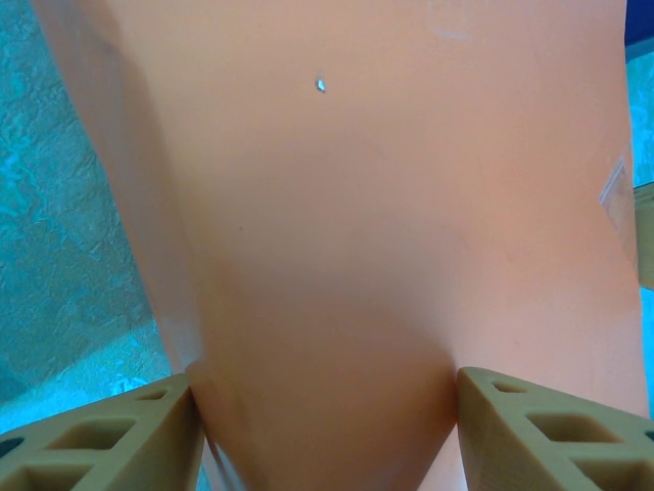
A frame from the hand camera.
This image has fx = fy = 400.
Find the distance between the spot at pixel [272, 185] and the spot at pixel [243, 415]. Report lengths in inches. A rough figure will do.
2in
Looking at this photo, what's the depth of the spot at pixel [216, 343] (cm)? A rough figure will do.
8cm
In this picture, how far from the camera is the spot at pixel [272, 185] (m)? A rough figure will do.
0.08m
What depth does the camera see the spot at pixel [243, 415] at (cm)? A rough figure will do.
8cm
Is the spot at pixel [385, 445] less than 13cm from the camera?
yes
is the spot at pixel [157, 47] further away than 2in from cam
yes
